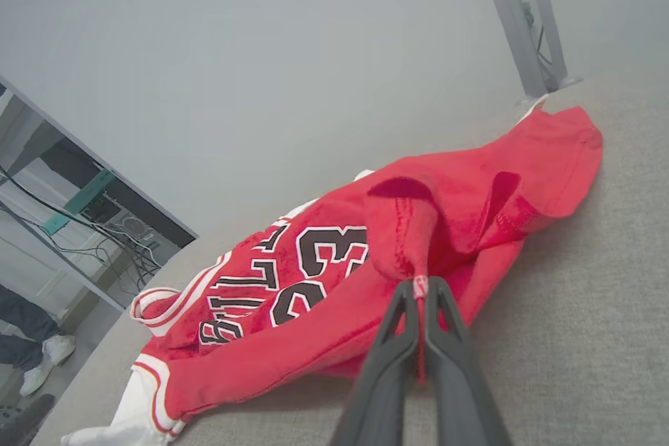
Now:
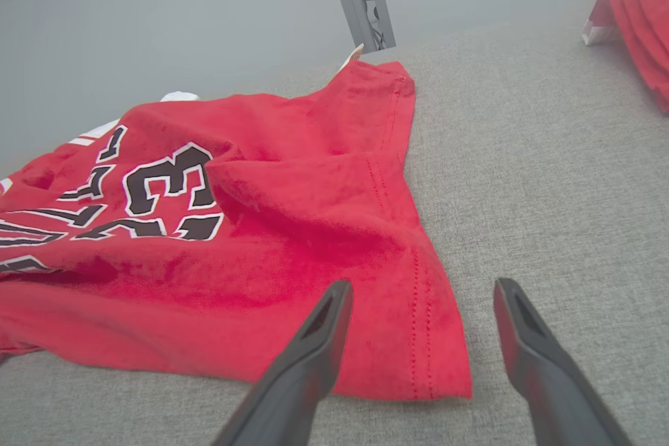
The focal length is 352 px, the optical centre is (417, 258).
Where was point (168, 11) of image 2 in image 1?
[341, 75]
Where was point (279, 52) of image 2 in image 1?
[439, 94]
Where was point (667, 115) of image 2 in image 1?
out of view
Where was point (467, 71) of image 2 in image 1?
out of view
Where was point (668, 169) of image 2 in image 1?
out of view
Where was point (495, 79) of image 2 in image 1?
out of view
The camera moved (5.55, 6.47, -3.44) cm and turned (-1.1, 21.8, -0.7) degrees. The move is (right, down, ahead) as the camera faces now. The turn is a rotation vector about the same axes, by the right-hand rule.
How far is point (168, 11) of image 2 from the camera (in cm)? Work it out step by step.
Match in image 1: (341, 75)
Lens distortion: too large to triangulate
Estimated depth: about 55.4 cm
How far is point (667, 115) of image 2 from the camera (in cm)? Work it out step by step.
Match in image 1: out of view, so can't triangulate
Estimated depth: about 19.4 cm
